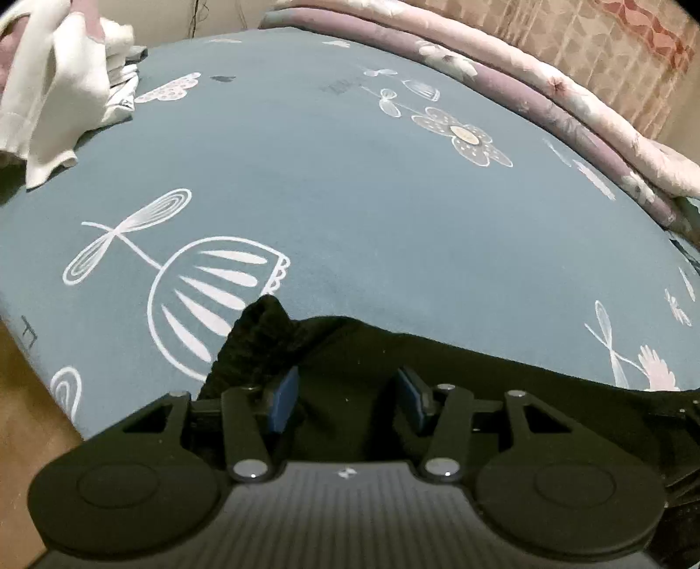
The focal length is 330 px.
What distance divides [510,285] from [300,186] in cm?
20.0

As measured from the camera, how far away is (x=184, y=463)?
5.6 centimetres

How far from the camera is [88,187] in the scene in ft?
0.702

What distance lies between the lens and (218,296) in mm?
189

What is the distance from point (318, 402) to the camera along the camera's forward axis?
0.156m

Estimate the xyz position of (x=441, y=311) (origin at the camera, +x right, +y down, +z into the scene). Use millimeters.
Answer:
(66, 10, 221)

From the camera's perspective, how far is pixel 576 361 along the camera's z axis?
226 millimetres

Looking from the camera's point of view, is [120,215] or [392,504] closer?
[392,504]

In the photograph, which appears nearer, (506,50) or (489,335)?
(489,335)

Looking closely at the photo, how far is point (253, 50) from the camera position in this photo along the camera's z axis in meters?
0.529

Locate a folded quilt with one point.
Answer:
(569,105)

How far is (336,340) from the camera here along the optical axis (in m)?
0.170

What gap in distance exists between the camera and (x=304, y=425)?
15.2 centimetres

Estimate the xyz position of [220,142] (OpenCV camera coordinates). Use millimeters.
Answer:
(-127, -156, 285)

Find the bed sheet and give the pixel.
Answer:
(350,210)

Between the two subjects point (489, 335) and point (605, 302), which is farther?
point (605, 302)

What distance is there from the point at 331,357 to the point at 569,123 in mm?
1045

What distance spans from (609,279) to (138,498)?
48.8cm

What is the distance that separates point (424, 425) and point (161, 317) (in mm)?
157
